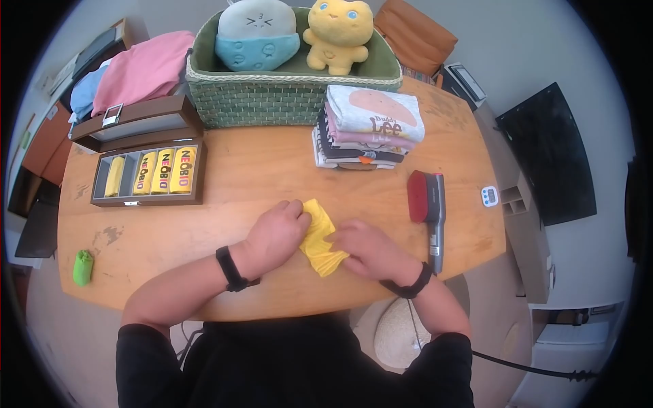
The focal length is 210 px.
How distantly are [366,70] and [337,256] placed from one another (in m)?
0.454

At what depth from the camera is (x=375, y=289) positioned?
41.3 centimetres

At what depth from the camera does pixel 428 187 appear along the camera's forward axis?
42.4 cm

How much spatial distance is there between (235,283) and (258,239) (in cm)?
7.5

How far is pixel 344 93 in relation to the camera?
0.303 meters

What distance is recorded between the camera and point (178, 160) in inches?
12.56

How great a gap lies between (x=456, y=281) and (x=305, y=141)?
1745mm

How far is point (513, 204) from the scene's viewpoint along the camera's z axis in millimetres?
1481

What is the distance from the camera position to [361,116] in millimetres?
291

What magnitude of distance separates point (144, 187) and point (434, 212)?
626mm

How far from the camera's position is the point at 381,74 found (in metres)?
0.395

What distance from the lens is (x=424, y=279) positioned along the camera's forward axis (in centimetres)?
33.4

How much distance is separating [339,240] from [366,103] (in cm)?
23.6

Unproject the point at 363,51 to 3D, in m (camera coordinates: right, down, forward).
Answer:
(0.099, -0.402, 0.412)

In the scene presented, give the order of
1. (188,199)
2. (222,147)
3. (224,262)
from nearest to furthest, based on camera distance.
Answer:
(224,262), (188,199), (222,147)

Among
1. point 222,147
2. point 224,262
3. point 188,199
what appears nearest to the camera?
point 224,262

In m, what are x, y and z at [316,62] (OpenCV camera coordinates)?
(-0.021, -0.399, 0.465)

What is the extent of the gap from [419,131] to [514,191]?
2.064 metres

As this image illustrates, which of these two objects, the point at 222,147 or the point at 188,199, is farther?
the point at 222,147

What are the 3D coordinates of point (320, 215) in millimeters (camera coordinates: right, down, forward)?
(-8, 12, 400)

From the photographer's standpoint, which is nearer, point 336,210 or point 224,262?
point 224,262

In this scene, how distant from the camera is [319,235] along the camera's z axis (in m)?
0.393
